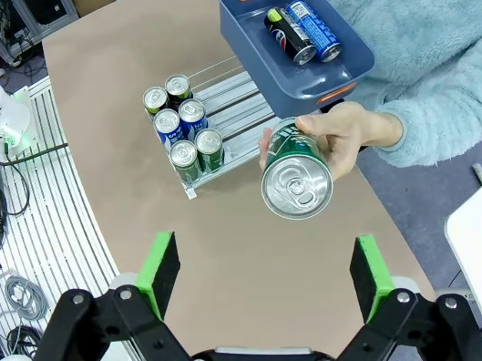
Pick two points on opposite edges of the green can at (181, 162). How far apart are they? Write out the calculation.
Real span ≈ 4.8 cm
Edge pixels: (173, 165), (198, 159)
Apparent span = √((198 - 173)² + (165 - 159)²) = 26 px
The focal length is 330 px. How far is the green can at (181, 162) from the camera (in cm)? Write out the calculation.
Depth = focal length · real span / apparent span = 330 · 4.8 / 26 = 60.9 cm
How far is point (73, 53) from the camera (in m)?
0.819
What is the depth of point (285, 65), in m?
0.606
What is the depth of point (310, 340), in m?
0.614
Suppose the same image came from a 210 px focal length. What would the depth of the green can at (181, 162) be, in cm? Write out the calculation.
Depth = focal length · real span / apparent span = 210 · 4.8 / 26 = 38.8 cm
